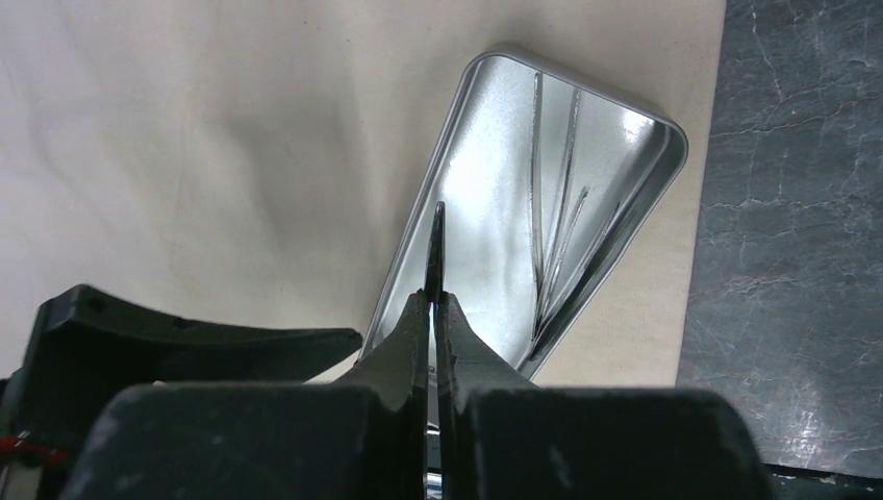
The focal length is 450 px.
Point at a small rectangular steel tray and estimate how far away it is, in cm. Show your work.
Position in the image: (556, 161)
Edges: (418, 193), (611, 267)
Size in the image = √((611 − 418)² + (267 − 193)²) = 207 px
True size ≈ 10.0 cm
Distance from the camera = focal length × true size ÷ size in the image = 450 × 10.0 ÷ 207 = 21.7 cm
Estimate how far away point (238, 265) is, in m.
0.279
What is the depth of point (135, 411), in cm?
3.3
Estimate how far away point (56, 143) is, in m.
0.267
